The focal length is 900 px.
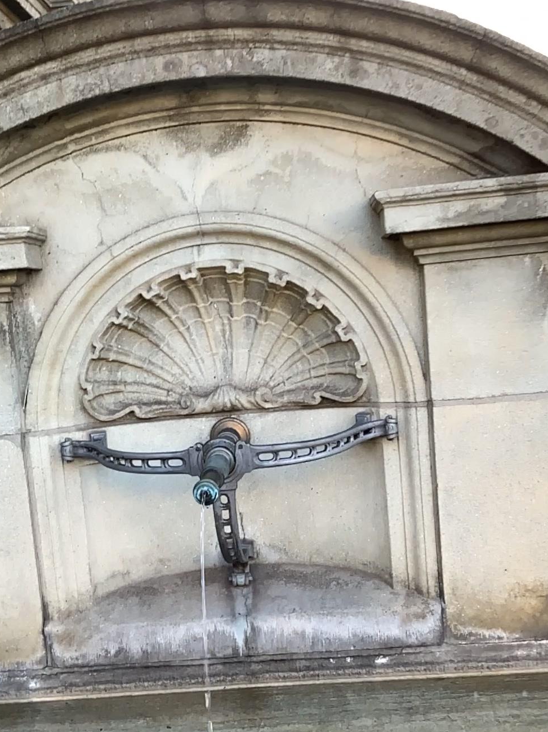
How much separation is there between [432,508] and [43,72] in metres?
1.23

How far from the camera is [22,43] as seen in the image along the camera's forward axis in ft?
5.98

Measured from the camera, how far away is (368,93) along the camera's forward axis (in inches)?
73.7

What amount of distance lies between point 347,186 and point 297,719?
1.20m

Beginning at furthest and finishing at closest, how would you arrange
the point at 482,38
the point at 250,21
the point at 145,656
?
the point at 145,656, the point at 482,38, the point at 250,21

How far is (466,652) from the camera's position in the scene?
79.0 inches

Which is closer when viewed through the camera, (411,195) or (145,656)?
(411,195)

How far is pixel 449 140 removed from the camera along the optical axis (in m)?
1.89

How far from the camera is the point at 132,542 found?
2108 millimetres

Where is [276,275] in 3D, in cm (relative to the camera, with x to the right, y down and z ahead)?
(0, -20, 200)

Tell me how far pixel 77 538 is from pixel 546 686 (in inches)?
44.2

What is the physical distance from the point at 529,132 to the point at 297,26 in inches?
19.3

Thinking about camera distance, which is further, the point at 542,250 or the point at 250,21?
the point at 542,250

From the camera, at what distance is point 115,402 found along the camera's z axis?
2091 millimetres

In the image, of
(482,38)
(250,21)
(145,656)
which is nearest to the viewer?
(250,21)

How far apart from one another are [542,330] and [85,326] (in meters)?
1.00

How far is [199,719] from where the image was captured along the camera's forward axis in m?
2.06

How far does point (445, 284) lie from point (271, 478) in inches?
23.8

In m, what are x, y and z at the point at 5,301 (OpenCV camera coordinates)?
(-0.59, -0.14, 1.98)

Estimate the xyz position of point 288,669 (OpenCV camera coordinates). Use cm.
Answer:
(3, 70, 203)

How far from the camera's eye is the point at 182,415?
83.4 inches

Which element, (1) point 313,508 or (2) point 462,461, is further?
(1) point 313,508

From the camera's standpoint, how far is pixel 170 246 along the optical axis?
1.99 metres
